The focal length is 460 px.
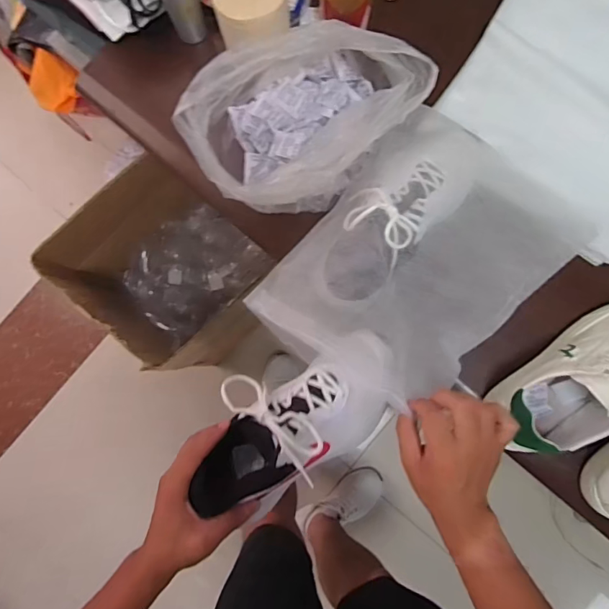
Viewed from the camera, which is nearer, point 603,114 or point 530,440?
point 530,440

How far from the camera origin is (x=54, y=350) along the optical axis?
1.464 metres

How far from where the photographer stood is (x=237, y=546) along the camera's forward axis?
0.902 metres

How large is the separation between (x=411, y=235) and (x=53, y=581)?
5.171 feet

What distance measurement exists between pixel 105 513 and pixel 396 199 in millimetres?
1437

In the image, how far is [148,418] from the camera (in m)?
1.499

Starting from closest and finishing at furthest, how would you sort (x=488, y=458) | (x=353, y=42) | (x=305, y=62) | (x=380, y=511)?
(x=488, y=458) < (x=353, y=42) < (x=305, y=62) < (x=380, y=511)

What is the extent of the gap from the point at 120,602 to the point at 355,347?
1.123 feet

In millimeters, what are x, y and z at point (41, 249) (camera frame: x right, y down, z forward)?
(-477, -100, 840)

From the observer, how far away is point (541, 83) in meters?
0.616

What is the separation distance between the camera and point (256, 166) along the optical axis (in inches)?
25.04

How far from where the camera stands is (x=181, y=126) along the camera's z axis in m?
0.516

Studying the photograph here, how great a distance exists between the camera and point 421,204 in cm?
54.8

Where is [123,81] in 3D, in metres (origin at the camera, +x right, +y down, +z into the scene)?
(-0.278, -0.342, 0.711)

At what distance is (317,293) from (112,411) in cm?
119.4

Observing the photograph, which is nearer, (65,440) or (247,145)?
(247,145)

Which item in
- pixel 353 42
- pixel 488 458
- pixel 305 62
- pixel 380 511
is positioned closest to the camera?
pixel 488 458

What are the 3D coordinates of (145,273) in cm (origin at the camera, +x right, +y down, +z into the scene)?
(-39.6, -7.6, 115.5)

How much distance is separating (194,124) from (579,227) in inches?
19.41

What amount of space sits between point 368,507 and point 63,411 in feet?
3.243

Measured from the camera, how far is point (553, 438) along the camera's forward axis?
576 millimetres

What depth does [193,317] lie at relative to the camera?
117.7cm

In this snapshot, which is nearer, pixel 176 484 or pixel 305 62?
pixel 176 484
